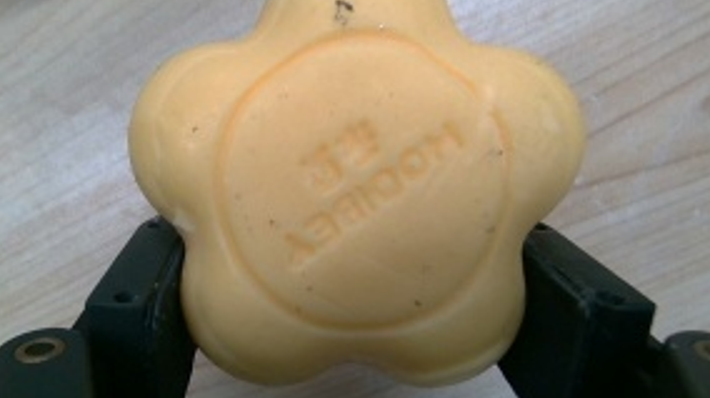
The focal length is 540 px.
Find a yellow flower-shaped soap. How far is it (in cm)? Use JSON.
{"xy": [356, 146], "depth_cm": 6.4}
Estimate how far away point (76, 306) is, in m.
0.137
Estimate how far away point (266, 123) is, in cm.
6.2
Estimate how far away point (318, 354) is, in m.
0.071
